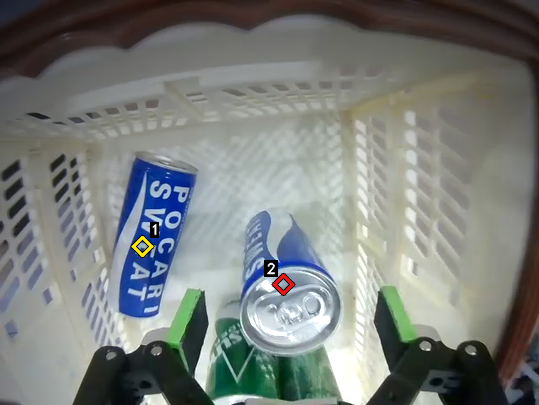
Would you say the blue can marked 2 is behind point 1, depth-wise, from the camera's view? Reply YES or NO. NO
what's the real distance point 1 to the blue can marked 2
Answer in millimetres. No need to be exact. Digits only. 122
